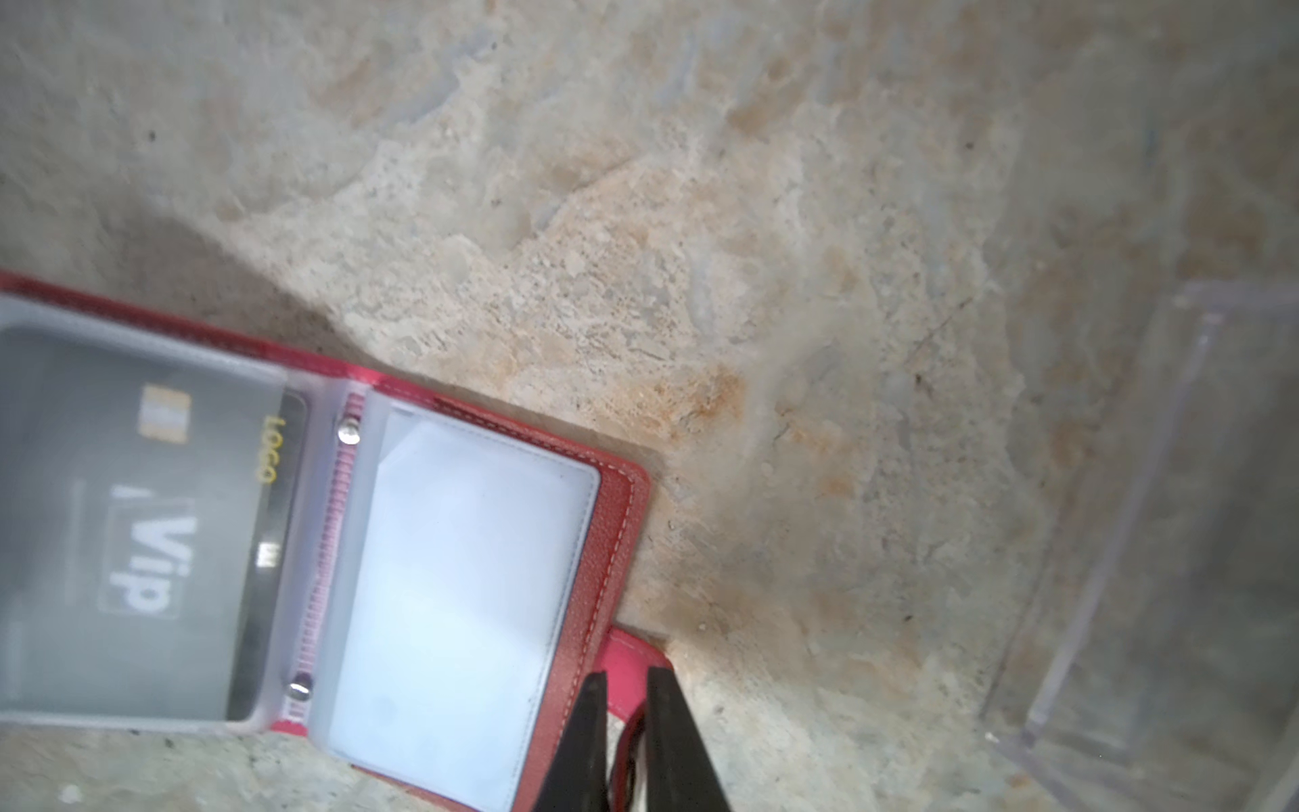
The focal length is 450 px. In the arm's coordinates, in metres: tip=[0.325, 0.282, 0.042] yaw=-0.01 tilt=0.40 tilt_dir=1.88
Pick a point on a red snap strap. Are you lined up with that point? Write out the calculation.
Red snap strap: at (629, 650)
Where the gripper would land: (634, 634)
Offset right in the picture ≈ -0.001 m
Offset up in the picture ≈ -0.004 m
Picture right, in the arm's axes = (cos(yaw), sin(yaw)) = (cos(-0.01), sin(-0.01)) = (1.000, -0.010)
Picture up, in the arm's axes = (-sin(yaw), cos(yaw)) = (0.010, 1.000)
Move = offset right · picture right + offset up · picture up = -0.001 · (1.000, -0.010) + (-0.004) · (0.010, 1.000) = (-0.001, -0.004) m
New position = tip + move = (0.325, 0.282) + (-0.001, -0.004) = (0.324, 0.278) m
Distance to move = √((-0.001)² + (-0.004)²) = 0.004 m
Lined up (within 0.02 m)? 0.004 < 0.02, so yes
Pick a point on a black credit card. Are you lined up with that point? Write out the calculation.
Black credit card: at (141, 527)
Where the gripper would land: (634, 634)
Offset right in the picture ≈ -0.109 m
Offset up in the picture ≈ 0.032 m
Picture right, in the arm's axes = (cos(yaw), sin(yaw)) = (cos(-0.01), sin(-0.01)) = (1.000, -0.010)
Picture up, in the arm's axes = (-sin(yaw), cos(yaw)) = (0.010, 1.000)
Move = offset right · picture right + offset up · picture up = -0.109 · (1.000, -0.010) + 0.032 · (0.010, 1.000) = (-0.109, 0.033) m
New position = tip + move = (0.325, 0.282) + (-0.109, 0.033) = (0.216, 0.315) m
Distance to move = √((-0.109)² + 0.033²) = 0.114 m
Lined up (within 0.02 m)? 0.114 ≥ 0.02, so no
